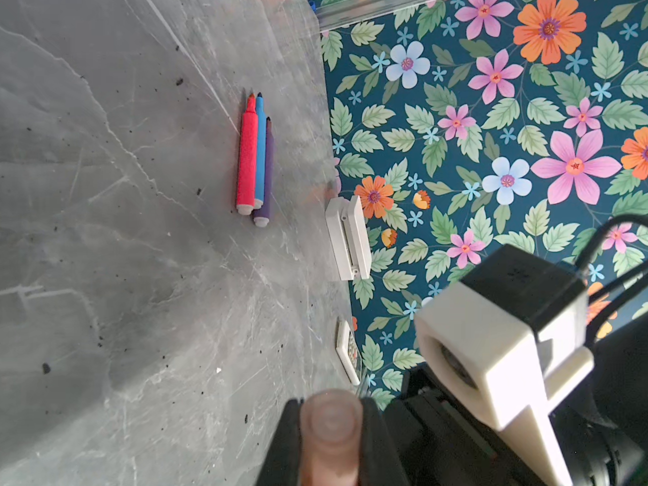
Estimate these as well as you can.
Input: Find the depth of the spot at pixel column 190, row 186. Answer in millimeters. Answer in JSON.
Output: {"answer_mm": 255}
Input: Camera distance of the spot at pixel column 52, row 474 (millimeters)? Answer in JSON.
Output: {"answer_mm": 154}
Input: What's the camera's distance to the spot at pixel column 637, row 87 (millimeters)? Answer in JSON.
Output: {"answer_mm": 573}
Input: Which sits in front relative to the camera, the spot at pixel column 174, row 70 or the spot at pixel column 460, row 79? Answer in JSON.
Output: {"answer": "spot at pixel column 174, row 70"}
Input: Can you tell how far the spot at pixel column 303, row 336 is from the camera (millimeters)? Answer in JSON.
Output: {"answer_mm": 441}
Input: The spot at pixel column 22, row 251 is how far from the camera (millimeters)? Answer in JSON.
Output: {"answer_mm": 148}
